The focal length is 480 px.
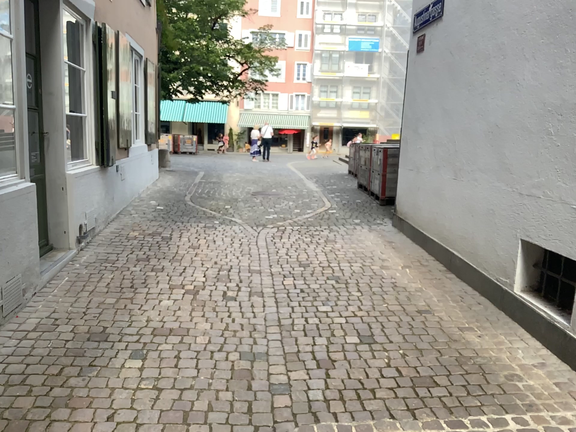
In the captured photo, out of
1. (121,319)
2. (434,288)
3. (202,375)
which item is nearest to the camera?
(202,375)

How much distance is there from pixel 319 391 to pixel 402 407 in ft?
1.37

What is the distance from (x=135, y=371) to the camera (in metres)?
2.58

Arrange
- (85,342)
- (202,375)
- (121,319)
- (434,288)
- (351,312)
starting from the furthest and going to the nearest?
(434,288)
(351,312)
(121,319)
(85,342)
(202,375)

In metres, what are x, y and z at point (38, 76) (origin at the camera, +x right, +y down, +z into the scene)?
(-2.06, -1.17, 4.04)

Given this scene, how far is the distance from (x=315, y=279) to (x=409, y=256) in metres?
1.29

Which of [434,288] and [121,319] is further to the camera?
[434,288]

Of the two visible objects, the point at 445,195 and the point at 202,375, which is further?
the point at 445,195

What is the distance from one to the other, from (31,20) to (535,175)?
157 inches

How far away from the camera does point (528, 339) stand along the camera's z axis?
3.08 metres

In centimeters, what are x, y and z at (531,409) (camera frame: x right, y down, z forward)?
(121, 95, 236)

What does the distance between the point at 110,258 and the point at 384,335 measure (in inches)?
106

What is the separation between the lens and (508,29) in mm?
3543

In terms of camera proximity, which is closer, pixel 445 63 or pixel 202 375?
pixel 202 375

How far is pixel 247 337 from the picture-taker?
306 centimetres

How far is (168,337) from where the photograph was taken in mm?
2988

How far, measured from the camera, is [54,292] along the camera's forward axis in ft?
11.8

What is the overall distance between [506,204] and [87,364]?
9.78 feet

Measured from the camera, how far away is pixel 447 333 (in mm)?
3172

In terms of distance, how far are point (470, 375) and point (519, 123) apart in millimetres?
1804

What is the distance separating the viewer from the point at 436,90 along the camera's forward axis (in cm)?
494

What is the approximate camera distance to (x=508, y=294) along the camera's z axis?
345cm

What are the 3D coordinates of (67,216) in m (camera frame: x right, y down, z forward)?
(-2.00, 0.00, 4.46)
